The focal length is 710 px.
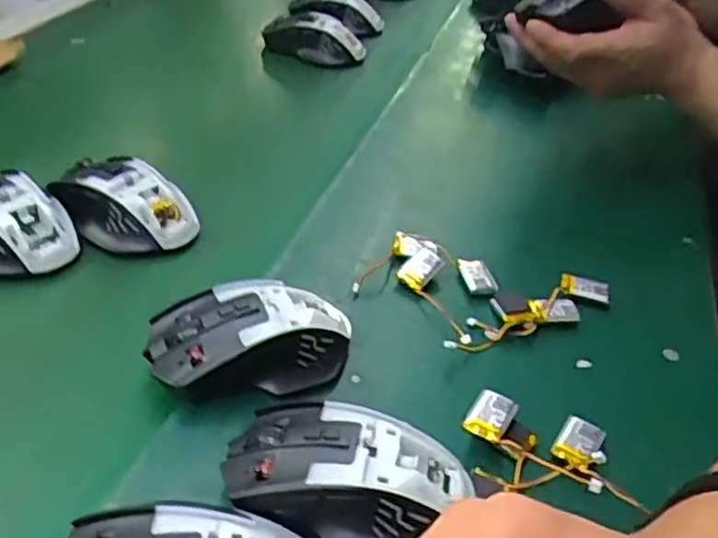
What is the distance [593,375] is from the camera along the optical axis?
1.468 ft

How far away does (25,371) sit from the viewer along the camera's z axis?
475mm

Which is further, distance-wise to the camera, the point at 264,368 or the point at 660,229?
the point at 660,229

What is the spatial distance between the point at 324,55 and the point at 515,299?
462 mm

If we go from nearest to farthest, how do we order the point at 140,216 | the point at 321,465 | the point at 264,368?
the point at 321,465 → the point at 264,368 → the point at 140,216

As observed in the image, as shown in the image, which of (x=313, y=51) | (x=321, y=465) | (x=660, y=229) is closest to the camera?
(x=321, y=465)

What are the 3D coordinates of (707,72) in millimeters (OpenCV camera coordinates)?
(302, -171, 616)

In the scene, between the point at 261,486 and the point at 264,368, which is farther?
the point at 264,368

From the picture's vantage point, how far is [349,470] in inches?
12.28

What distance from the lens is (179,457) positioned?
1.193 feet

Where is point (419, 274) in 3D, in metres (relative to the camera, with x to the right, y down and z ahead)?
(0.041, 0.003, 0.481)

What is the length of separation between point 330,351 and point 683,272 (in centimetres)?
35.9

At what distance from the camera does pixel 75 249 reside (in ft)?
1.58

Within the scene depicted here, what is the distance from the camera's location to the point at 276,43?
826 millimetres

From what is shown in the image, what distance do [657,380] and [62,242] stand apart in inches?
15.82

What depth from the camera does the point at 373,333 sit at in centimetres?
45.1

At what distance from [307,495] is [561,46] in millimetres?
420

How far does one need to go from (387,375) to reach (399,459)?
0.10m

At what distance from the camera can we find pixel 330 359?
1.333ft

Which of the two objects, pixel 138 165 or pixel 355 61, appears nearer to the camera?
pixel 138 165

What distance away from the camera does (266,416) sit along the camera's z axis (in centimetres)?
36.3

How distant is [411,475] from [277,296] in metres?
0.14

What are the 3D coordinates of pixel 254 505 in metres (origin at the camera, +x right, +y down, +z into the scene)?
(-0.047, 0.105, 0.317)
